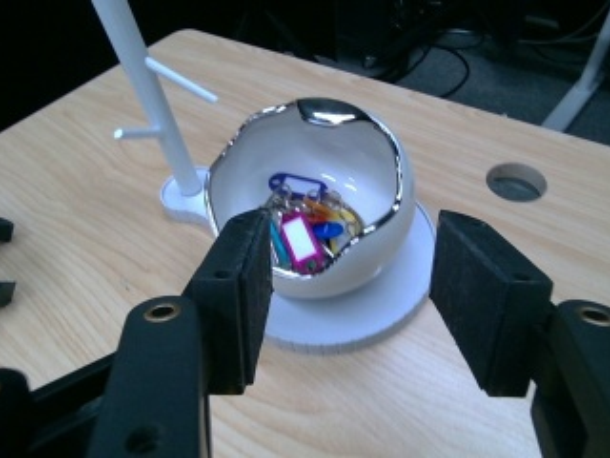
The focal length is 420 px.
Tell me how far into the scene the key tags seen at column 302, row 229 sits, measured from the camera. Use cm.
Answer:
28.8
Tell me how far into the scene the surface at column 452, row 249 sits, measured from the camera. Use cm.
Answer:
9.3
Tell me how far into the scene the bowl seen at column 317, row 172 sits, measured from the camera. Use cm.
Answer:
32.9
Tell me how far into the scene the post seen at column 149, row 94 sits, measured from the camera. Use cm.
Answer:
30.4
Tell me how far into the scene the surface at column 300, row 205 sits, measured from the camera. Use cm.
Answer:
30.3
Tell me how far into the scene the surface at column 283, row 231 sits, measured from the camera. Use cm.
Answer:
29.0
